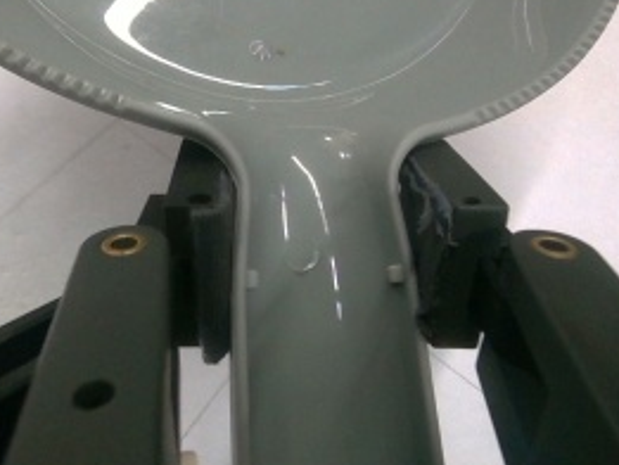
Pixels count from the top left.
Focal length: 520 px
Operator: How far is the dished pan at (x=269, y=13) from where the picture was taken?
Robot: approx. 119 mm
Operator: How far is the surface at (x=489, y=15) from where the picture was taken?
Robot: approx. 128 mm
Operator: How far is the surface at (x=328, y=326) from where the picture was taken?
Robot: approx. 86 mm
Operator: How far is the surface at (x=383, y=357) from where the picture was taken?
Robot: approx. 85 mm
